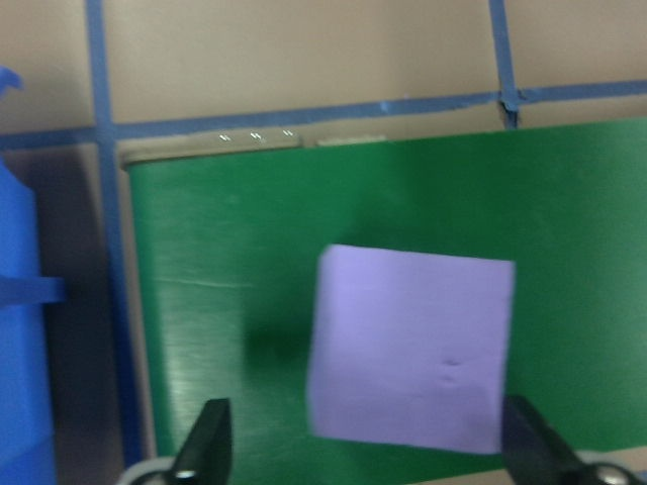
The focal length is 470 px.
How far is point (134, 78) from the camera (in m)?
0.273
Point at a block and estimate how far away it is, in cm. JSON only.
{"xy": [409, 349], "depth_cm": 18.1}
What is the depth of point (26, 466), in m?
0.220
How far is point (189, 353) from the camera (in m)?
0.198
